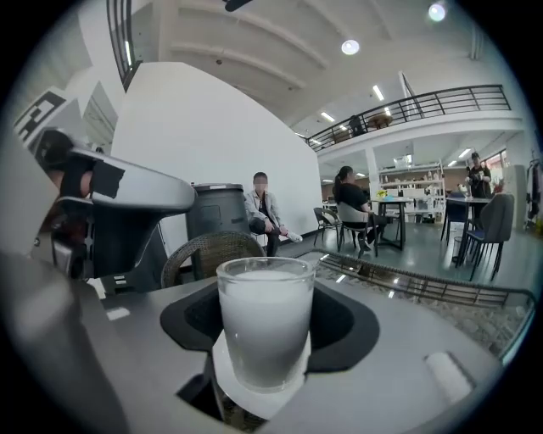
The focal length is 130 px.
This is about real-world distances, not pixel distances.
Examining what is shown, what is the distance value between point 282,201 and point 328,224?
81.4cm

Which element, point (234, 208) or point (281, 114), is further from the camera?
point (281, 114)

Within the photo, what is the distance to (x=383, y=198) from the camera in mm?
1415

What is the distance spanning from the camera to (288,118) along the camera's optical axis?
4974 mm

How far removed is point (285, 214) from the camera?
213.5 centimetres

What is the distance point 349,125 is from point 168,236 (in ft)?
17.490

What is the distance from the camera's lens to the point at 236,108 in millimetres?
1593

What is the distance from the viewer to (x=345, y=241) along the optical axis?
206.1cm

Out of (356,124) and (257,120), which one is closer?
(257,120)

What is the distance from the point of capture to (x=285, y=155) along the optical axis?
2153 mm

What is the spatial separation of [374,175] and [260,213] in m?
3.539

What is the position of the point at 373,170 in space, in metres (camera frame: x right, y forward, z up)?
(2.869, 2.861, 1.275)

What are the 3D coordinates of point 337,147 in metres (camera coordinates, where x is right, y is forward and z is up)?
(2.165, 3.555, 2.255)

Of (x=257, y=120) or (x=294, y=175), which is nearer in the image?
(x=257, y=120)

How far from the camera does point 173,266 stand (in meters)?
0.552

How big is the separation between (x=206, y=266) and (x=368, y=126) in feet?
16.677

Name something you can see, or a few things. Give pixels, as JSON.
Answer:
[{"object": "cup", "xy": [265, 322]}]

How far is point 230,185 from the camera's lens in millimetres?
941
